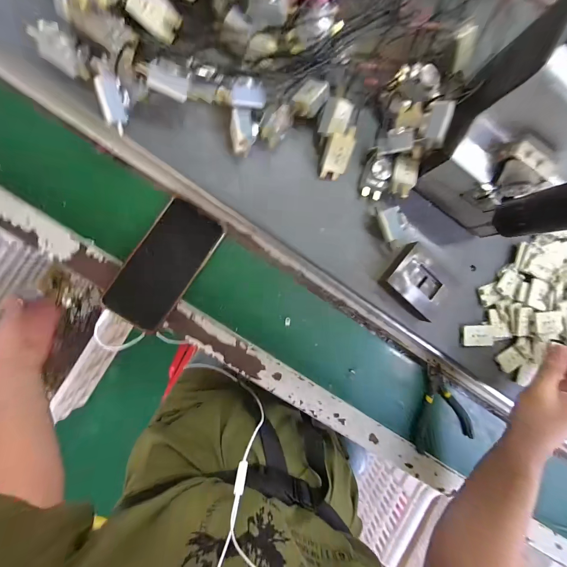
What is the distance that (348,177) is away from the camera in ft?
1.139

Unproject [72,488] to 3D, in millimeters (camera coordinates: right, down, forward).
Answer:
(-777, 756, 1029)

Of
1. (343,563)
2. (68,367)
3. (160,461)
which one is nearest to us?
(343,563)

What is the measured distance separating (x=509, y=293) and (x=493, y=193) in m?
0.152

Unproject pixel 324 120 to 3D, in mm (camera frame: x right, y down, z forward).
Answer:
(48, -188, 323)

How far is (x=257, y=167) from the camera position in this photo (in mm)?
339

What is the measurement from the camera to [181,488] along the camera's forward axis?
0.261 m

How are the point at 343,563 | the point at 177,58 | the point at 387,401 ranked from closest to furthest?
the point at 343,563 → the point at 177,58 → the point at 387,401

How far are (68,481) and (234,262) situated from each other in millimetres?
1244

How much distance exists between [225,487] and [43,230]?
34.8 cm

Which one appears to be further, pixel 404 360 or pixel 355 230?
pixel 404 360

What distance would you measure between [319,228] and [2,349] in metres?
0.491

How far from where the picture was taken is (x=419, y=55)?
0.336m

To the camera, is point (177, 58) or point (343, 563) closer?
point (343, 563)

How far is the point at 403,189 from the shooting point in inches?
13.12

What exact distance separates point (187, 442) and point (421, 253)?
383mm

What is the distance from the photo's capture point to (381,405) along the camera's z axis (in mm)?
413

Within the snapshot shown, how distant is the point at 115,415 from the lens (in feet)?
3.806

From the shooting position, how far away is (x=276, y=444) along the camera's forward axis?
14.05 inches

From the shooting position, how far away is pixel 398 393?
410mm

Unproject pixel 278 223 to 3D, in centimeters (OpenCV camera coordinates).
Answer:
(-0.6, -7.7, 35.8)

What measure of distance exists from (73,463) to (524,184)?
58.61 inches
